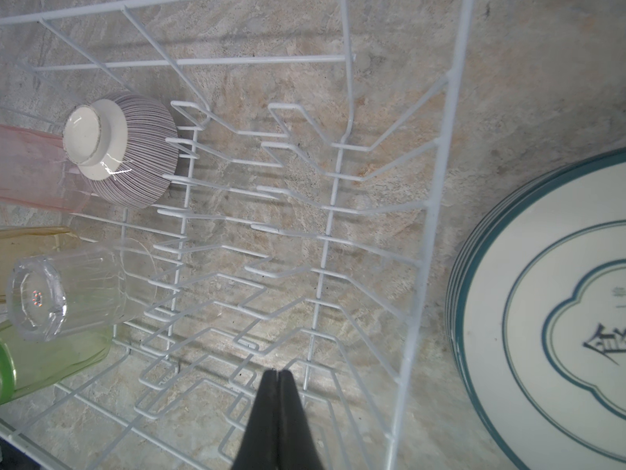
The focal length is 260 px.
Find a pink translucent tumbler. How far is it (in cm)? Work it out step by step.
Location: (8, 163)
Opposite edges: (13, 202), (26, 129)
Size in the image = √((26 - 13)² + (202 - 129)²) = 74 px
Real size ≈ 6.9 cm
Depth = focal length × real size / size in the image = 260 × 6.9 / 74 = 24.2 cm
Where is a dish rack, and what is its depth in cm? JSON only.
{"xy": [198, 361], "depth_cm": 26.1}
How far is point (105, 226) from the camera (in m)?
0.34
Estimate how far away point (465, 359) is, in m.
0.17
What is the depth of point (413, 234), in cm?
21.9
